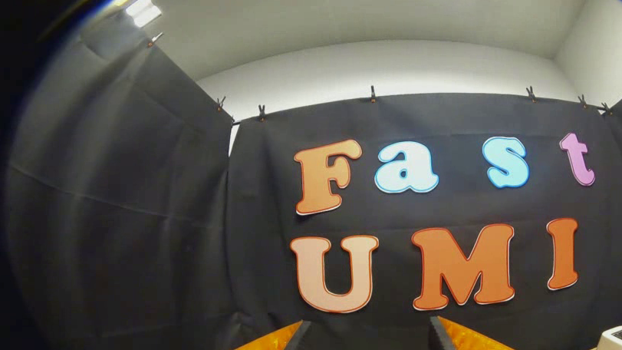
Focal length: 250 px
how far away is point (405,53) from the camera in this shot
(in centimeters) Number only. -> 182.8
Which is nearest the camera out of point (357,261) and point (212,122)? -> point (357,261)
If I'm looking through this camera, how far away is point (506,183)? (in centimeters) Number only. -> 67.5
